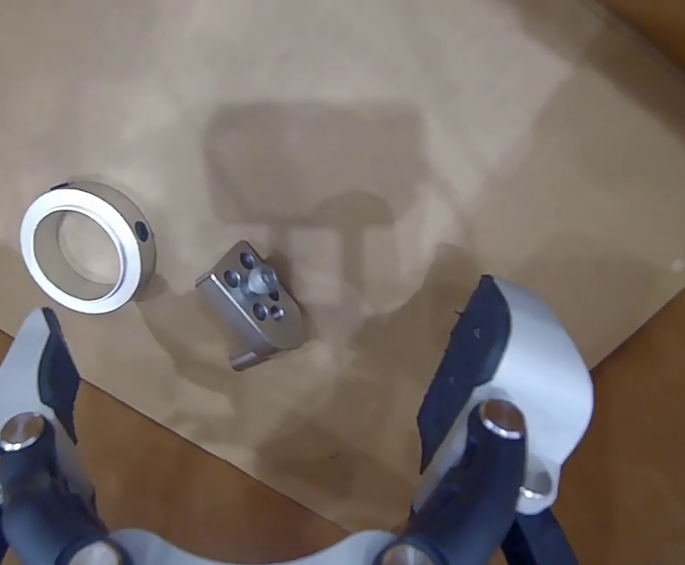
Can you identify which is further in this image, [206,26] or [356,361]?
[356,361]

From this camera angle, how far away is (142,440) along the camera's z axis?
0.173m

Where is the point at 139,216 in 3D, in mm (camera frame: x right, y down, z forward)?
(-74, -24, 143)

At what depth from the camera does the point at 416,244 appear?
14.7 cm

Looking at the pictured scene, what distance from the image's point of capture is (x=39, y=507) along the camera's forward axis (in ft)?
0.195

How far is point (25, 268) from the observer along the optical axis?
6.06 inches

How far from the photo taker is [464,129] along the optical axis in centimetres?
13.3

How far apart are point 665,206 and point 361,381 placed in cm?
11.7

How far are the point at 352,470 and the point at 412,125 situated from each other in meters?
0.144

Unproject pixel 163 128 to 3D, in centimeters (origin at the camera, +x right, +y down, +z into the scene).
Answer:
(-6.0, -5.2, 13.3)

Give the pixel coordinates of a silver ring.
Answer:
[88, 246]

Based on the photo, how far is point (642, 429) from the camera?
0.128 metres

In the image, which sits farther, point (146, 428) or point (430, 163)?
point (146, 428)

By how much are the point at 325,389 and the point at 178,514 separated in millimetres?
79

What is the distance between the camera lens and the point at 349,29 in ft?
0.401

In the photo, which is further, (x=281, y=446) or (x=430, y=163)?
(x=281, y=446)

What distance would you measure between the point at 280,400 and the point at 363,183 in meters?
0.095

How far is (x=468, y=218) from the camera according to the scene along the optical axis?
0.144 meters

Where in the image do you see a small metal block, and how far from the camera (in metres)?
(253, 305), 0.140 metres
